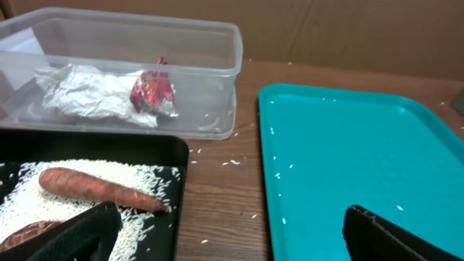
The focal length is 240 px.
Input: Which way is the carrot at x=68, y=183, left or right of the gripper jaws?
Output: Left, that's it.
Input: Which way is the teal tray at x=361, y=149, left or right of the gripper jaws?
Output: Right, that's it.
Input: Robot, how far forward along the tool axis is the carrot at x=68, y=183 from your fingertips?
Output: 10.4 centimetres more.
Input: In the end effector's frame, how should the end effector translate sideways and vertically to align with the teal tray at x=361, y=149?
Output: Move the gripper 18.3 centimetres right and 9.9 centimetres down.
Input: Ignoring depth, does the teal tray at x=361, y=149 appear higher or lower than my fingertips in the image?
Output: In the image, the teal tray at x=361, y=149 appears higher than the fingertips.
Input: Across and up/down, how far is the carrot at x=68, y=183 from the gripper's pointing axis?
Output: To center the carrot at x=68, y=183 on the tool axis, the gripper moves 15.4 centimetres left and 6.9 centimetres down.
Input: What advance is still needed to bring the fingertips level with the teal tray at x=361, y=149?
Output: I'd say 21.8 centimetres.
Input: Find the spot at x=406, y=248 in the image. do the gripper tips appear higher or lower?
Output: The gripper tips are higher in the image.
